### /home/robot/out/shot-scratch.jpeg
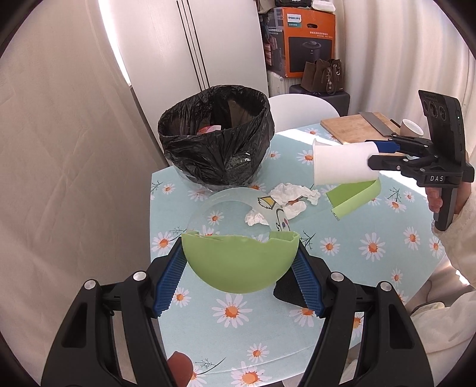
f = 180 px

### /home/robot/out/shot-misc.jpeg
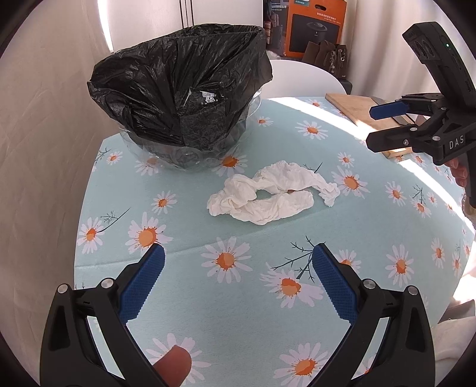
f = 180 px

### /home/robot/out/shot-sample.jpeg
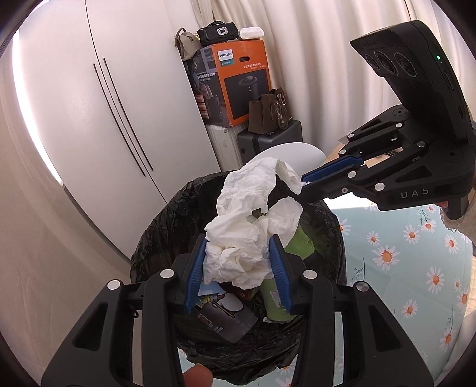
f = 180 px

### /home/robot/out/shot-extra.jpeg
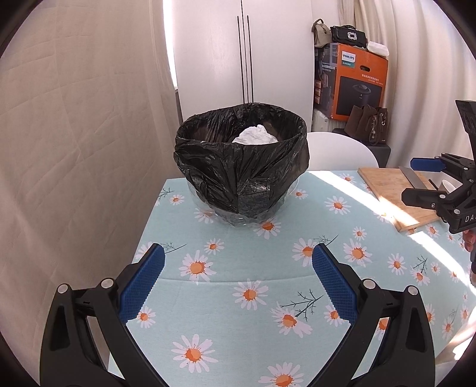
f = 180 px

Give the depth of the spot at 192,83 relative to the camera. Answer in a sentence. Looking through the camera, the spot at 192,83 is about 109.7 cm away.
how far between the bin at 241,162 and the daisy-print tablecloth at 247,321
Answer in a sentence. The segment joining the bin at 241,162 and the daisy-print tablecloth at 247,321 has a length of 22.9 cm.
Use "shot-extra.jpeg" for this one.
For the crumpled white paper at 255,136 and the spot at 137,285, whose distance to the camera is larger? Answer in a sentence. When the crumpled white paper at 255,136 and the spot at 137,285 are compared by camera distance, the farther is the crumpled white paper at 255,136.
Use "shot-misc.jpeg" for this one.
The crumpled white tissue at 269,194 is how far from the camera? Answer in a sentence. The distance between the camera and the crumpled white tissue at 269,194 comes out to 23.4 cm.
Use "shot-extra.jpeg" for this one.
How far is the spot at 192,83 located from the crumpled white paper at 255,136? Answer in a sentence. From the spot at 192,83 to the crumpled white paper at 255,136 it is 106.2 cm.
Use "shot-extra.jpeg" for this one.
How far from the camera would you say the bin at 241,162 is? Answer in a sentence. The bin at 241,162 appears at a camera distance of 23.8 cm.
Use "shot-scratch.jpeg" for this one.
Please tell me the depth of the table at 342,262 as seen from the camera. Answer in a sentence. The depth at the table at 342,262 is 28.9 cm.
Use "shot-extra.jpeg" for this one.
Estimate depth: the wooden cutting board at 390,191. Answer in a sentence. The camera is separated from the wooden cutting board at 390,191 by 38.5 cm.
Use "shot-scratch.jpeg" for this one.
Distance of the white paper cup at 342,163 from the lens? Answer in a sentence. Measured from the camera, the white paper cup at 342,163 is 19.0 cm away.
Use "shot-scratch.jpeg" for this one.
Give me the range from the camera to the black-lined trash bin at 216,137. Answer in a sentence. The distance between the lens and the black-lined trash bin at 216,137 is 27.5 cm.
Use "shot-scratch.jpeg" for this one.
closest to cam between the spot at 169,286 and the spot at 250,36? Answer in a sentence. For the spot at 169,286 versus the spot at 250,36, closer to the camera is the spot at 169,286.
